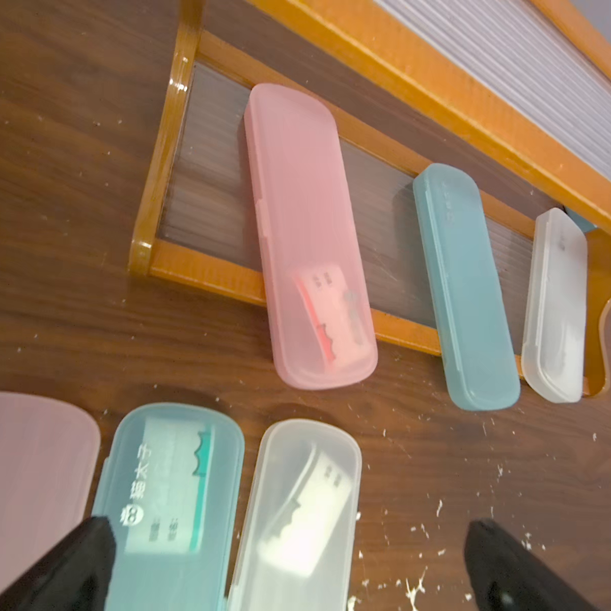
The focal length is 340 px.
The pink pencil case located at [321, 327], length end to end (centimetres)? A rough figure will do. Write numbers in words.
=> Twenty-two centimetres.
